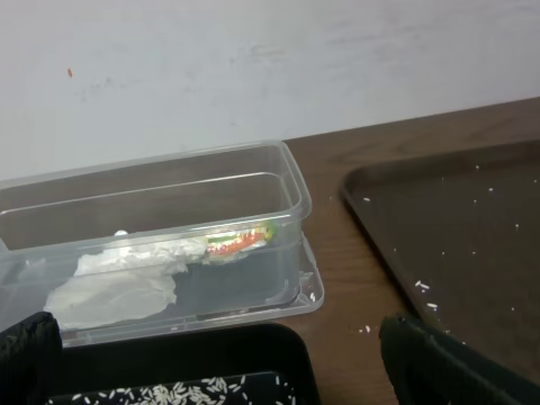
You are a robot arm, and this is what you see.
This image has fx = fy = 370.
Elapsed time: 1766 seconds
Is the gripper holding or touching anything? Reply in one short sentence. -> The gripper doesn't appear to be holding anything.
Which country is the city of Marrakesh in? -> Morocco
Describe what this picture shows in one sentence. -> A clear plastic container with crumpled white material and a colourful piece inside sits on a wooden table near two dark trays, with white grains scattered around.
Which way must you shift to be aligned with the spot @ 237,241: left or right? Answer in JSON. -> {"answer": "right"}
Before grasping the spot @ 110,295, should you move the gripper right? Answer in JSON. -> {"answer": false}
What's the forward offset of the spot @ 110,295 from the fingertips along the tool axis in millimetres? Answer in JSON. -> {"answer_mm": 166}
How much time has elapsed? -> 1766 seconds
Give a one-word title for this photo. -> Tabletop
